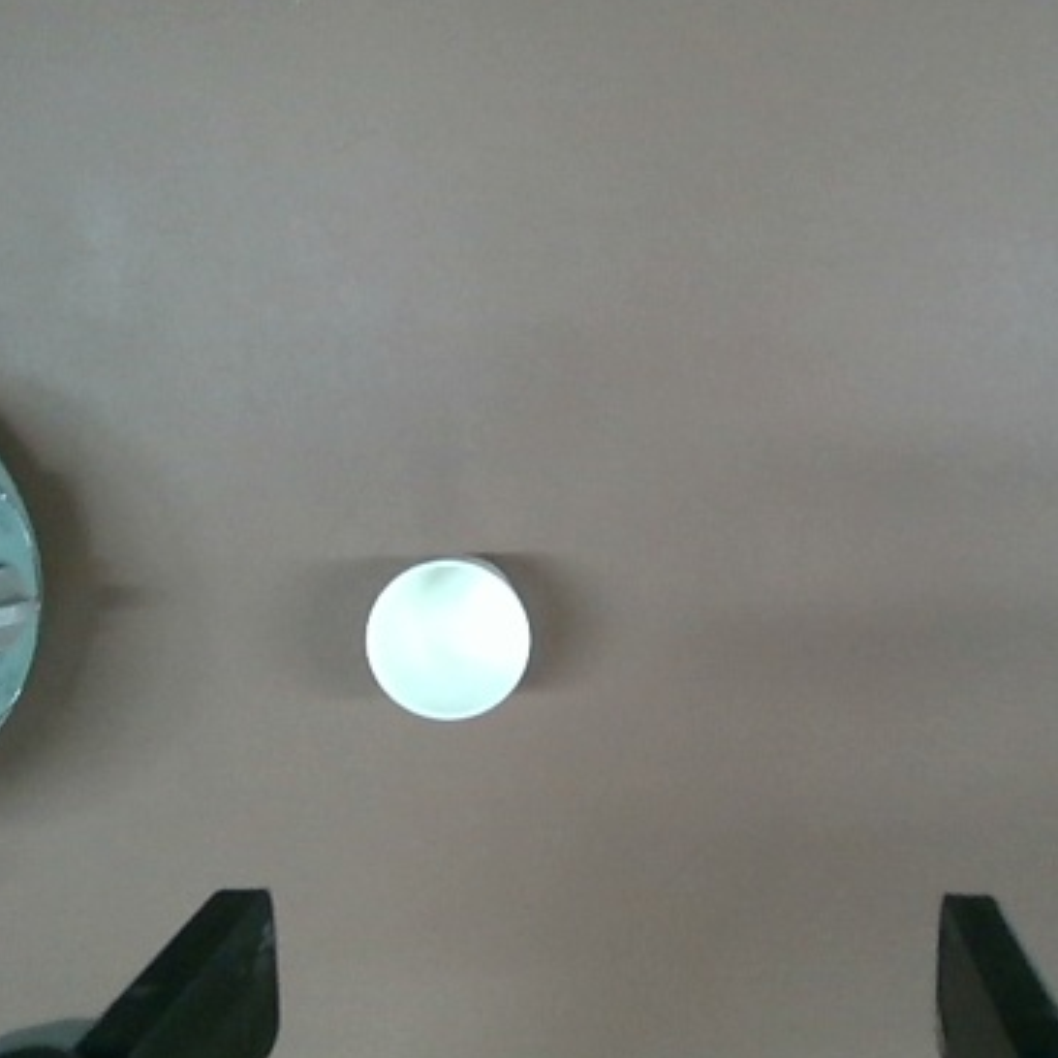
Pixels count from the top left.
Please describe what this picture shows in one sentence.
The picture shows a round white object on a plain greyish-brown surface, with two dark gripper fingers at the bottom and part of a pale green rounded object at the left edge.

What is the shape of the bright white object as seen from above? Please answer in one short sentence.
It appears circular.

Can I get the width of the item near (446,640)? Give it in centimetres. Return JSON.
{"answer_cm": 8.0}

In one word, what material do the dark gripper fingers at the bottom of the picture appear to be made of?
Plastic

